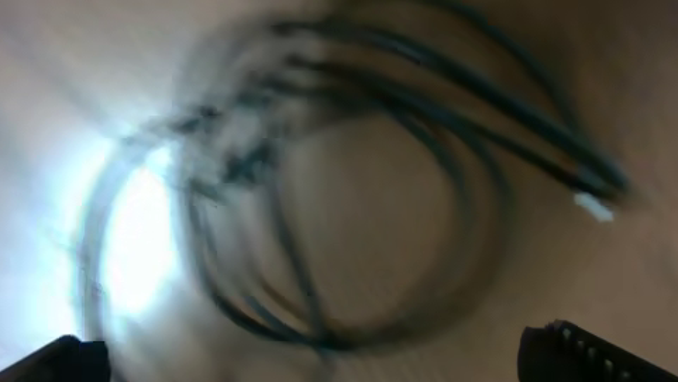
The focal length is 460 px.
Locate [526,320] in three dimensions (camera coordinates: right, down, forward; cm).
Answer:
(10.3, 7.2, 25.9)

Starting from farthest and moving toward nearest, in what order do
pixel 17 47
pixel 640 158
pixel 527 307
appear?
pixel 527 307
pixel 640 158
pixel 17 47

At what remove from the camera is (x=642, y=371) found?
0.07m

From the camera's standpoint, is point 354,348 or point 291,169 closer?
point 291,169

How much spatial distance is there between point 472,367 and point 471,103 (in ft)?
0.49

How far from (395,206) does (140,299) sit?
141mm

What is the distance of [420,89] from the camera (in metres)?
0.21

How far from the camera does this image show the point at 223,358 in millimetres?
251

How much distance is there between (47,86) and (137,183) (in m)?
0.06

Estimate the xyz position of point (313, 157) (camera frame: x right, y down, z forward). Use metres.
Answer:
(-0.013, -0.016, 0.219)

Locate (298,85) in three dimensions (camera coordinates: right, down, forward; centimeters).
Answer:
(-1.9, -4.8, 20.8)

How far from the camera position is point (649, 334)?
27.0 centimetres

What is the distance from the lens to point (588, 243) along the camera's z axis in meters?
0.25

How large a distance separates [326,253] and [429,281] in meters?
0.06

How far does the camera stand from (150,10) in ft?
0.63

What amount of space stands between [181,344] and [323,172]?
124mm

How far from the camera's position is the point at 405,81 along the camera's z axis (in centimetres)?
21.2

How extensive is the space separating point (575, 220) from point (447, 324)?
0.283 feet

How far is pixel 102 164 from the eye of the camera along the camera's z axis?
0.690 ft

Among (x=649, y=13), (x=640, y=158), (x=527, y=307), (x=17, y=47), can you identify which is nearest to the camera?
(x=17, y=47)

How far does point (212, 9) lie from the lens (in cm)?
19.4

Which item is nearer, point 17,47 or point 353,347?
point 17,47

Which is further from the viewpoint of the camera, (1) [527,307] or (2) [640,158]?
(1) [527,307]
